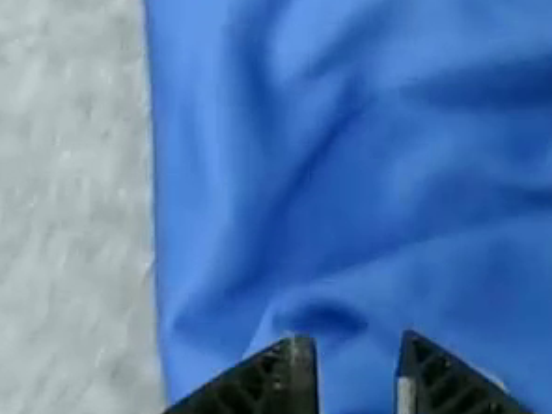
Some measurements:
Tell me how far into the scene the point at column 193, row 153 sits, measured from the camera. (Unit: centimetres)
18.8
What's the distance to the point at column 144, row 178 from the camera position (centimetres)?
21.5
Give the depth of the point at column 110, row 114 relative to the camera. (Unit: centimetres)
21.6
